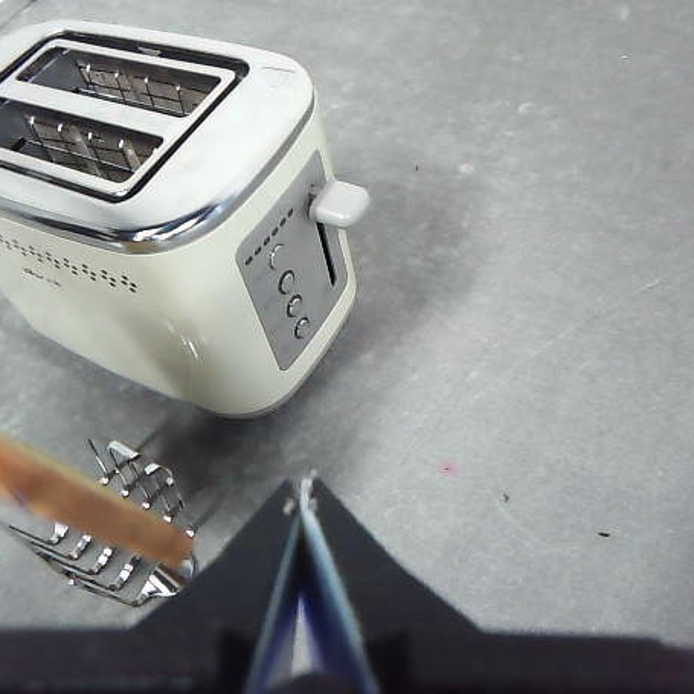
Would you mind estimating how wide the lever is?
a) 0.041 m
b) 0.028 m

b)

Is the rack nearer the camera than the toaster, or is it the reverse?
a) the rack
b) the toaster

b)

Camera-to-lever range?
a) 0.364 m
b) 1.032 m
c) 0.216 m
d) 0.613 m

a)

